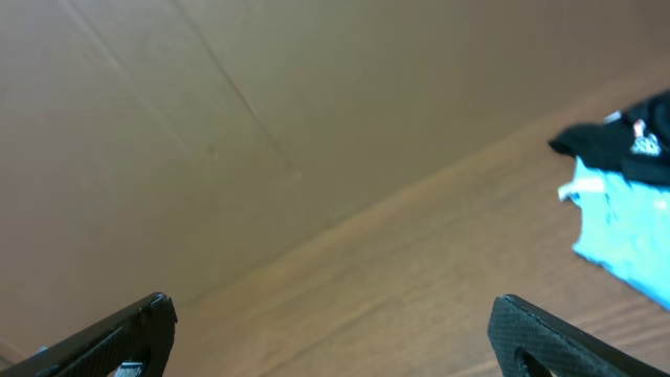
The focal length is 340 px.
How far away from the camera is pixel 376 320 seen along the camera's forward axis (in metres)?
0.40

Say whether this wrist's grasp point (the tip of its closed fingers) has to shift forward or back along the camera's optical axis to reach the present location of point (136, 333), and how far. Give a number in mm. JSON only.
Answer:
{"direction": "back", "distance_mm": 18}

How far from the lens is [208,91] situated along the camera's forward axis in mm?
562

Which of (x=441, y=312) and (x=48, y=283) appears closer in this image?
(x=441, y=312)

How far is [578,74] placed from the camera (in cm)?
55.8

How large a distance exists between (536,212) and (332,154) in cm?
33.1

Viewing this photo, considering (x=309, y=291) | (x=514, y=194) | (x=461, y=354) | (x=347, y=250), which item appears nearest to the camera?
(x=461, y=354)

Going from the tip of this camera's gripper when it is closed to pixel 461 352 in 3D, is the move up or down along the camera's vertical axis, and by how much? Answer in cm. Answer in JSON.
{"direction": "down", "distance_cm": 11.6}

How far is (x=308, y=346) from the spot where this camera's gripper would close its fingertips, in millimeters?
370

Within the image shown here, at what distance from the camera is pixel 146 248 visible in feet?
2.23

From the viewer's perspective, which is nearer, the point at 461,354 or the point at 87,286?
the point at 461,354

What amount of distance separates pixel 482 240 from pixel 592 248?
0.12 m

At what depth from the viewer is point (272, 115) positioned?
0.58 metres

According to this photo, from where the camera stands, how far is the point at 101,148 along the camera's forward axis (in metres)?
0.59

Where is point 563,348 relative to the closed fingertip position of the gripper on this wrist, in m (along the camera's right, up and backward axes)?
(0.046, 0.003, 0.028)

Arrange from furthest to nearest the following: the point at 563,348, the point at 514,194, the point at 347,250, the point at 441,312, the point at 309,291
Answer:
the point at 347,250
the point at 309,291
the point at 514,194
the point at 441,312
the point at 563,348

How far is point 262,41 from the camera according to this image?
0.53 meters

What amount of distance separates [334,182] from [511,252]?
1.089 ft

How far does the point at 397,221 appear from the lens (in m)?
0.56

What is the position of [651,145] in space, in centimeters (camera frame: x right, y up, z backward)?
(33.8, 4.4, -35.6)

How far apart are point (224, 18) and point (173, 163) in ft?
0.87

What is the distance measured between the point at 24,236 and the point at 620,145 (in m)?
0.99

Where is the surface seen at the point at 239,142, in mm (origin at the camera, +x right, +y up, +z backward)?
(-163, 78, -597)

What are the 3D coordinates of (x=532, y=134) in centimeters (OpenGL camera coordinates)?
(32.6, 8.5, -54.9)

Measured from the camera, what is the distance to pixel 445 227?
0.47m

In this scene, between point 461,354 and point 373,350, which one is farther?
point 373,350

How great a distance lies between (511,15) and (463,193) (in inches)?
11.40
